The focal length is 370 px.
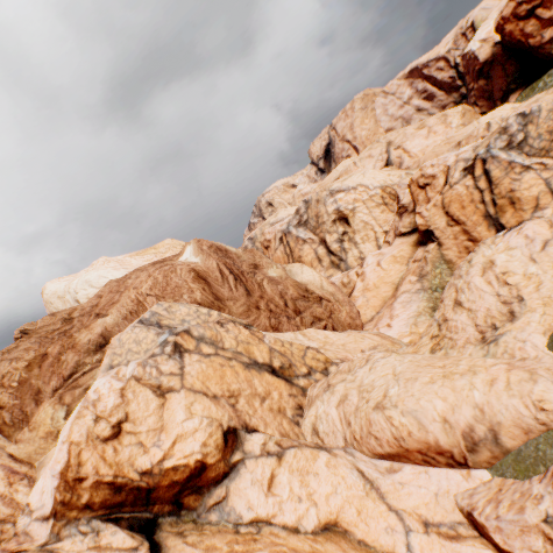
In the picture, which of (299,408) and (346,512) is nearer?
(346,512)

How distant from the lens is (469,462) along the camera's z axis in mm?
8489

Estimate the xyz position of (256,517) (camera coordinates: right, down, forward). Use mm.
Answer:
(-513, 5981, 8997)

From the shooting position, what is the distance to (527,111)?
24714mm

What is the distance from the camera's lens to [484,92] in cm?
6683

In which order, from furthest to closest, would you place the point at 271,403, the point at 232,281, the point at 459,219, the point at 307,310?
the point at 459,219 → the point at 307,310 → the point at 232,281 → the point at 271,403

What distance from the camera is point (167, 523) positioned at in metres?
9.14

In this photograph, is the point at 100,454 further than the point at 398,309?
No

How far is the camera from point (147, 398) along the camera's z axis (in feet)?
34.6

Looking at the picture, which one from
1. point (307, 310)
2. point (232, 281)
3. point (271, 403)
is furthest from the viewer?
point (307, 310)

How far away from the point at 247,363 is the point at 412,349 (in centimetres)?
544

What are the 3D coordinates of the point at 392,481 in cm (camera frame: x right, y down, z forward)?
(272, 486, 890)

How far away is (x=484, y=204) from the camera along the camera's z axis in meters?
25.2

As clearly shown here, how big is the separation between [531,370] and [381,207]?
123ft

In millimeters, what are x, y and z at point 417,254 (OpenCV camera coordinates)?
(10785, -1643, 30046)

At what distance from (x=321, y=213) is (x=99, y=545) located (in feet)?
139

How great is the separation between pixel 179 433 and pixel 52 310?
2989 cm

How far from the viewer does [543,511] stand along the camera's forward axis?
6.75 m

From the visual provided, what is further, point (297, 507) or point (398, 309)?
point (398, 309)

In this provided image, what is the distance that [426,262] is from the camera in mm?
28021

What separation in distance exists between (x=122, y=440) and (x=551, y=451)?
31.4 ft

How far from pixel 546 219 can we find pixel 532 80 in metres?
63.7

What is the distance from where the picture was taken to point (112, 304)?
17.9 meters
